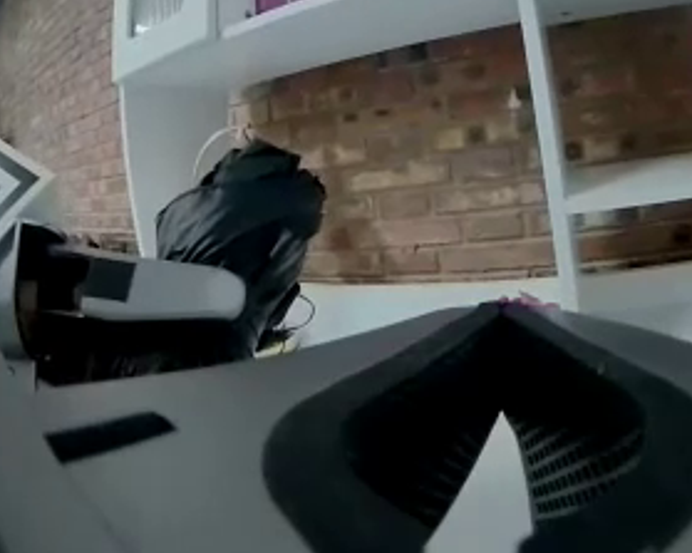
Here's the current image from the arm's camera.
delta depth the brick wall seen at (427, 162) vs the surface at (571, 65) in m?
My estimate is 0.220 m.
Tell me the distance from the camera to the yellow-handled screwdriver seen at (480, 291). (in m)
There isn't a yellow-handled screwdriver in this view.
